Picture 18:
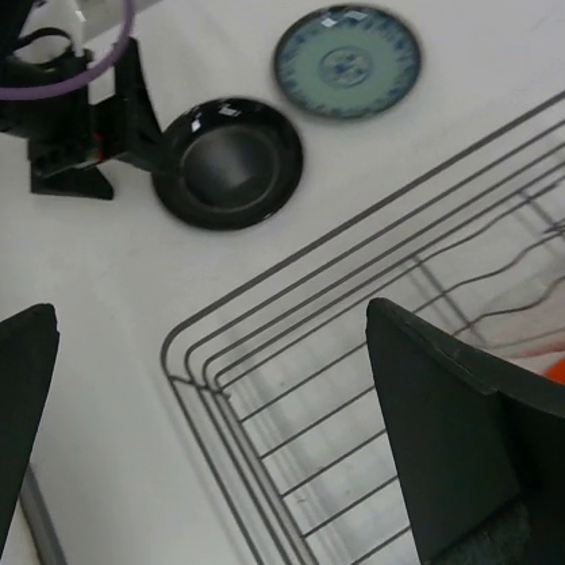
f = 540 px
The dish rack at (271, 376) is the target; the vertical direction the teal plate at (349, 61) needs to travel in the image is down.
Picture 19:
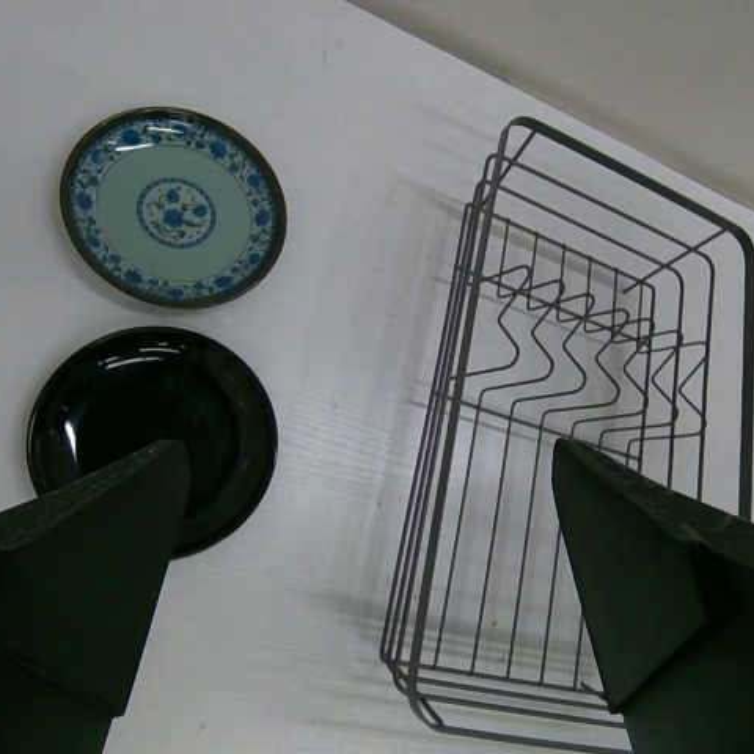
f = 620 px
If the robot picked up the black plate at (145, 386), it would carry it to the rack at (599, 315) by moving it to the right in the frame.
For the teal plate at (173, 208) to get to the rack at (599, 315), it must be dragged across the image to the right.
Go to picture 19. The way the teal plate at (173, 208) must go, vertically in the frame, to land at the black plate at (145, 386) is down.
